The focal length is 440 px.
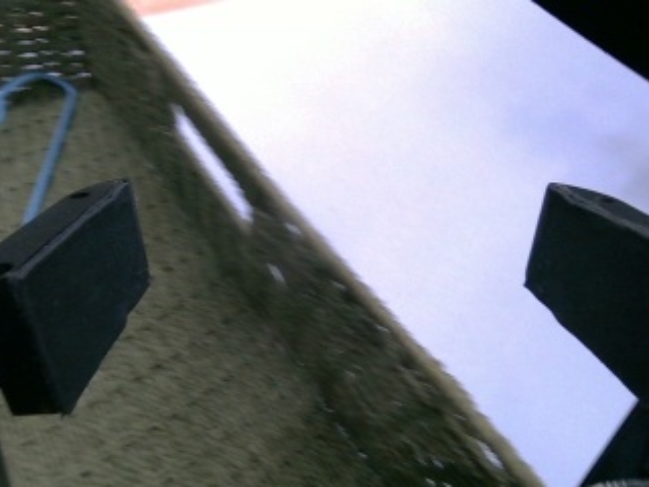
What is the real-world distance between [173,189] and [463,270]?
0.22 meters

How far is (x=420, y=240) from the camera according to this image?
13.25 inches

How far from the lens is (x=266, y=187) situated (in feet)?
0.57

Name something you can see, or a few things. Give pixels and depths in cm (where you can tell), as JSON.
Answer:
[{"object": "basket floor", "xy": [189, 396], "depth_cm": 23.0}, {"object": "hanger", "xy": [53, 147]}]

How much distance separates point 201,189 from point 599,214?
205 millimetres

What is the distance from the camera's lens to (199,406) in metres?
0.23

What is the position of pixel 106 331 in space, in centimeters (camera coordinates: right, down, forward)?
(-4.0, 1.6, 7.9)

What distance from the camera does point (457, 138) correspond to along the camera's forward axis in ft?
1.38

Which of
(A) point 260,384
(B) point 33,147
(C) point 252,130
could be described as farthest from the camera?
(C) point 252,130

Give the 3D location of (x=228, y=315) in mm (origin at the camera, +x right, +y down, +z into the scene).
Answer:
(-58, 43, 261)

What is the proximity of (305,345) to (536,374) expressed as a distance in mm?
167

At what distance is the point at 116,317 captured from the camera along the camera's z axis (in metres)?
0.08

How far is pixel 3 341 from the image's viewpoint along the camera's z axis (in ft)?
0.20

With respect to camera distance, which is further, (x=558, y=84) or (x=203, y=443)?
(x=558, y=84)

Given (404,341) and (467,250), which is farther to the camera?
(467,250)

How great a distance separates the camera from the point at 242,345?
0.25m

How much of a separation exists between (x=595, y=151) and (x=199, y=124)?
1.416 ft

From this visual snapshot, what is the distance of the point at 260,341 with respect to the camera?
0.843ft
